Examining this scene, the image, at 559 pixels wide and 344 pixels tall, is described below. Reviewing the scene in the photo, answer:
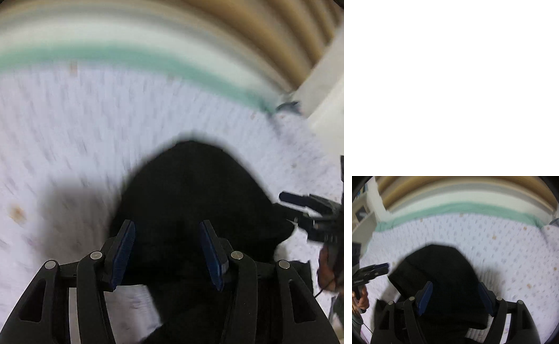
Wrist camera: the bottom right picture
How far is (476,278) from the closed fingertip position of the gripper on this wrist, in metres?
0.107

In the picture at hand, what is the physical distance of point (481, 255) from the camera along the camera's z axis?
25.0 cm

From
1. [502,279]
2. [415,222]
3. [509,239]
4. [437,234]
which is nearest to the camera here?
[502,279]

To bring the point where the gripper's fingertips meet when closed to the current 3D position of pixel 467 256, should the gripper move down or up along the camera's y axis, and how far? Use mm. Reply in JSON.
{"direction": "up", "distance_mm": 55}

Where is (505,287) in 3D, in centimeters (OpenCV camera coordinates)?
(14.0, 6.9, 18.5)

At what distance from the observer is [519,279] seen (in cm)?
18.2

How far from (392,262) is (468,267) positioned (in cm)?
35.4

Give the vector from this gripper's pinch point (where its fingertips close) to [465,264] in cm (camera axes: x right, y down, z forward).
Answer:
(3.0, -3.1, 11.5)

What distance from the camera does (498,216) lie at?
31.9 centimetres

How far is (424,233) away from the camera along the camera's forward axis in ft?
1.168

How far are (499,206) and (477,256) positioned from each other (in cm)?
37.7

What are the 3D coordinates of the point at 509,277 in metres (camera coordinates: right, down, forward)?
(0.160, 0.043, 0.196)

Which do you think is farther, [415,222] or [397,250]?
[415,222]

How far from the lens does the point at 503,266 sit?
0.709ft

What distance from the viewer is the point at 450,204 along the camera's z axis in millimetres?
398

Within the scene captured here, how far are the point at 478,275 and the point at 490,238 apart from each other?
0.154 m

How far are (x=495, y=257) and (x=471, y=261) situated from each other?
0.260 feet

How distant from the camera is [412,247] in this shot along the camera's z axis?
1.066ft

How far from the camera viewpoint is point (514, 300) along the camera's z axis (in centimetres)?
15.7

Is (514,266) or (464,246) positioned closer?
(514,266)

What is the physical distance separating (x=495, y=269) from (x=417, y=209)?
633 millimetres

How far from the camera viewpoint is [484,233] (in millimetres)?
293

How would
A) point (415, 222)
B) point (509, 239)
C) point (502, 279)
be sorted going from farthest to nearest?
point (415, 222)
point (509, 239)
point (502, 279)

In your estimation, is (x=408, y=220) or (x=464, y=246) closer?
(x=464, y=246)

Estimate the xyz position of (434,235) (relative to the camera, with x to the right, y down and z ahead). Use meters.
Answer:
(-0.096, -0.120, 0.335)

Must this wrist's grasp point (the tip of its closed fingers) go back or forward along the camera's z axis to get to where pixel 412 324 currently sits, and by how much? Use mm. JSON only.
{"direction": "back", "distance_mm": 88}

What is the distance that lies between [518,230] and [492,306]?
0.375m
